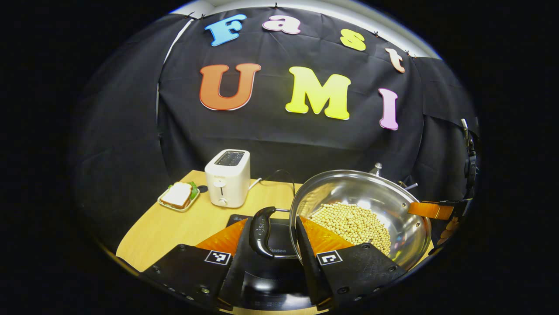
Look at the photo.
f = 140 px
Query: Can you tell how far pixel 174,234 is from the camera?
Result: Approximately 9.7 inches.
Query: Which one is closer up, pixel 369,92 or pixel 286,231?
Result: Pixel 286,231.
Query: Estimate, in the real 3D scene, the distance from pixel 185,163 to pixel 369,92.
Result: Approximately 44.8 inches.
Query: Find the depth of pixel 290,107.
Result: Approximately 24.3 inches.
